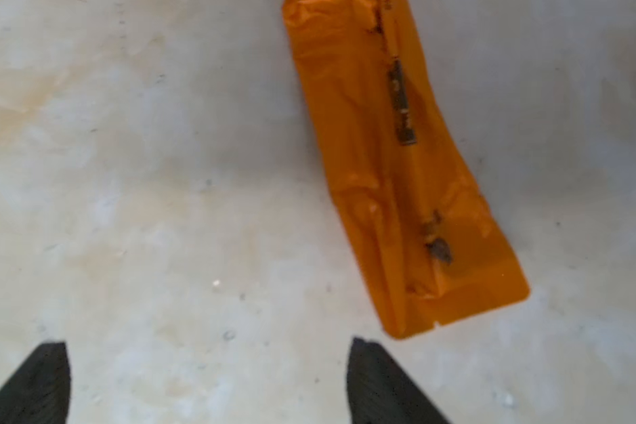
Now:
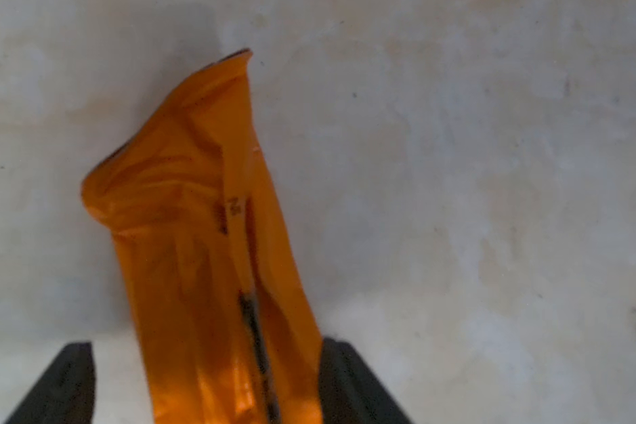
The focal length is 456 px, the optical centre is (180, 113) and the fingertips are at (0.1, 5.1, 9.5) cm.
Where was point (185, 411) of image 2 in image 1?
[344, 164]
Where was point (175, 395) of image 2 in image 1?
[337, 155]
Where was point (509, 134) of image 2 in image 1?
out of view
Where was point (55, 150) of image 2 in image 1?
[255, 2]
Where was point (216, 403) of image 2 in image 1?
[366, 164]
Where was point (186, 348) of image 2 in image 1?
[346, 126]
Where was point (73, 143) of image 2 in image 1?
out of view
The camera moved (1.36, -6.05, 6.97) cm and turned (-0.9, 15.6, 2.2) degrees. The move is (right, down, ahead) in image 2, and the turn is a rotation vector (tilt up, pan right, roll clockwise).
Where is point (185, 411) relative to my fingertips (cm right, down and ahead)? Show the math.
In image 1: (344, 164)
Lens distortion: small
Corrected for the turn = (344, 164) rotated by (0.9, -15.6, -2.2) degrees = (215, 150)
Parallax in y = 150 - 411 = -261 px
Pixels from centre = 150 - 113 = 37 px
Depth = (focal length * move down - pixels from centre * move ahead) / parallax = (456 * (-6.05) - 37 * 6.97) / (-261) = (-2758.8 - 257.89) / (-261) = -3016.69 / (-261) = 11.6 cm
Right of the camera ≈ 0.1 cm
Down from the camera ≈ 7.1 cm
Offset = (right, down, depth) - fingertips = (0.1, 7.1, 11.6) - (0.1, 5.1, 9.5) = (0.0, 2.0, 2.1) cm
If I closed now, would that point be between the fingertips? no
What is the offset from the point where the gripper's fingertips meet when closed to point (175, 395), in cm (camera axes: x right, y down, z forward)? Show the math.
In image 1: (337, 155)
Lens distortion: small
Corrected for the turn = (337, 155) rotated by (0.9, -15.6, -2.2) degrees = (208, 142)
Parallax in y = 142 - 395 = -253 px
Pixels from centre = 142 - 113 = 29 px
Depth = (focal length * move down - pixels from centre * move ahead) / parallax = (456 * (-6.05) - 29 * 6.97) / (-253) = (-2758.8 - 202.13) / (-253) = -2960.93 / (-253) = 11.7 cm
Right of the camera ≈ -0.1 cm
Down from the camera ≈ 6.8 cm
Offset = (right, down, depth) - fingertips = (-0.1, 6.8, 11.7) - (0.1, 5.1, 9.5) = (-0.2, 1.7, 2.2) cm
If I closed now, would that point be between the fingertips? no
